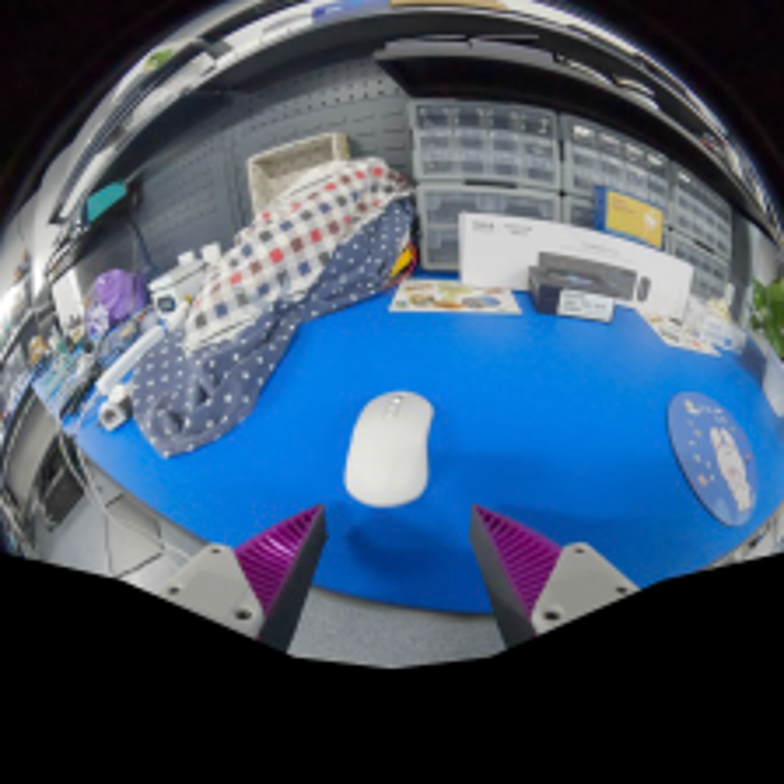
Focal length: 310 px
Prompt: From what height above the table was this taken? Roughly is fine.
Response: 0.20 metres

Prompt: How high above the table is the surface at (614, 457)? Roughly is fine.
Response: 0.00 metres

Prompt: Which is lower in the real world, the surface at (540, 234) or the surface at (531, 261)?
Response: The surface at (531, 261)

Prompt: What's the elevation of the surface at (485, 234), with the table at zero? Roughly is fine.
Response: 0.10 metres

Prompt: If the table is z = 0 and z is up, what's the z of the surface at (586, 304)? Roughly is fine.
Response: 0.03 metres

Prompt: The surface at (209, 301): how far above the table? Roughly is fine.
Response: 0.09 metres

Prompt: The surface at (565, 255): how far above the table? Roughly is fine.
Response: 0.08 metres

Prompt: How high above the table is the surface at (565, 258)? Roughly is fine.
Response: 0.08 metres

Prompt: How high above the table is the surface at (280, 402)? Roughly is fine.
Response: 0.00 metres

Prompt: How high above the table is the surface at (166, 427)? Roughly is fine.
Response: 0.02 metres

